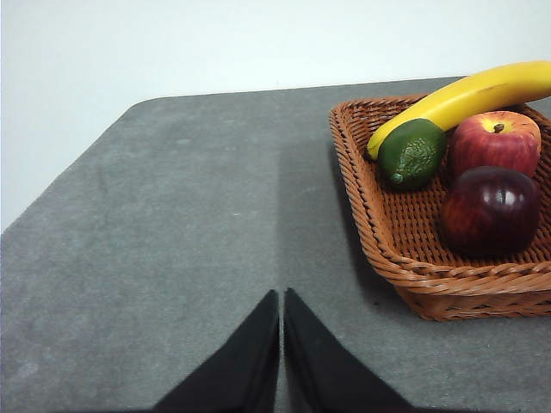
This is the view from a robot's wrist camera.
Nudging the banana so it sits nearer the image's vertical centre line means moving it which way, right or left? left
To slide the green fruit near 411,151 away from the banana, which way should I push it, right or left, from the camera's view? left
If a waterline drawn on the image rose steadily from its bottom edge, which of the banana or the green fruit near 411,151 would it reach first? the green fruit
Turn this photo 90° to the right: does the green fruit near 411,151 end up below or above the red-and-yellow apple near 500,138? above
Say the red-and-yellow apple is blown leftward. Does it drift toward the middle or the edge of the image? the middle
